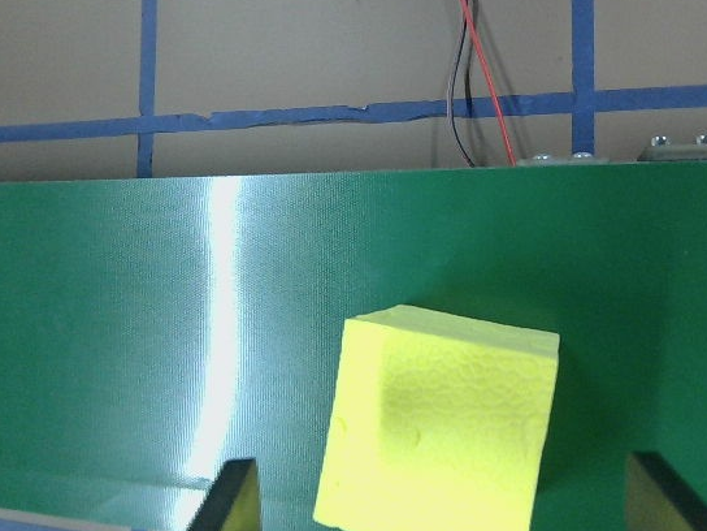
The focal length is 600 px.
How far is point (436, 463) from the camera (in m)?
0.16
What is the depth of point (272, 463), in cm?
24.0
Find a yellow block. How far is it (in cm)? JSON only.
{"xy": [441, 414], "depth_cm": 16.2}
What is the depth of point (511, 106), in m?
0.29
